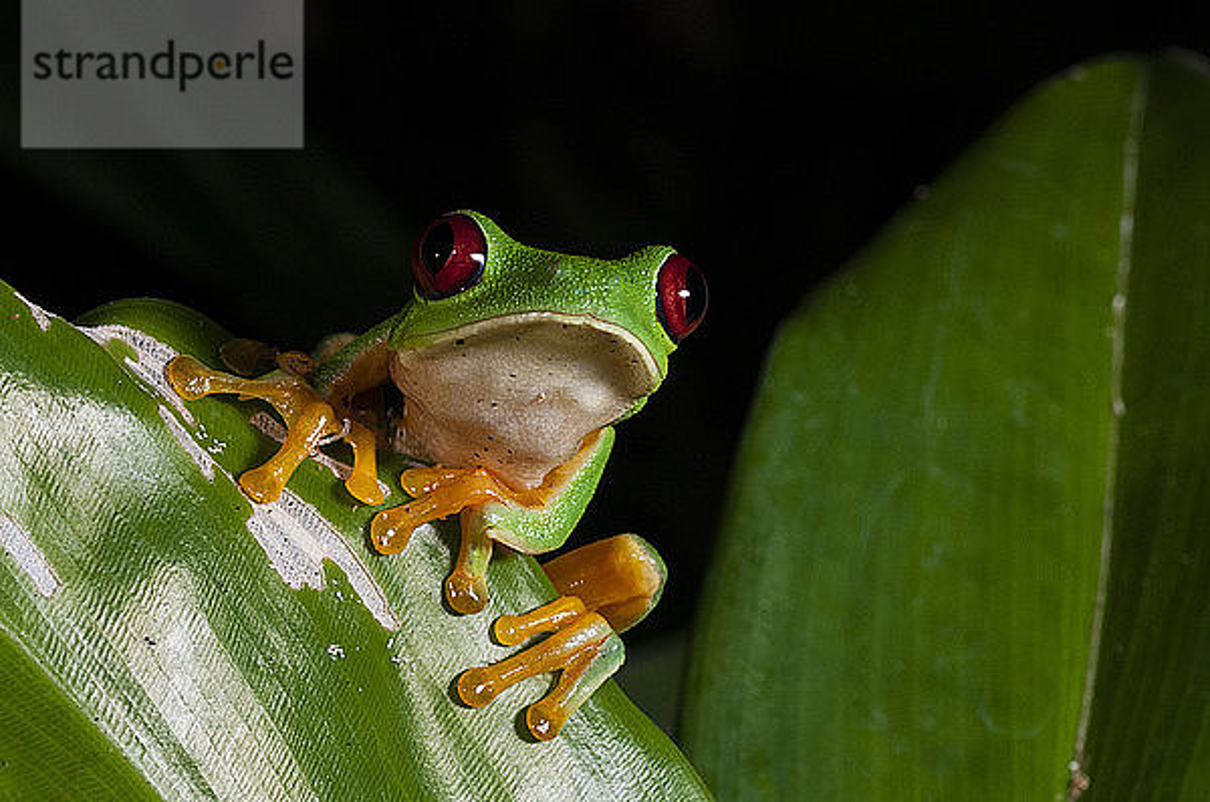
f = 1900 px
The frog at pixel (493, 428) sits 0.147 m from the camera.
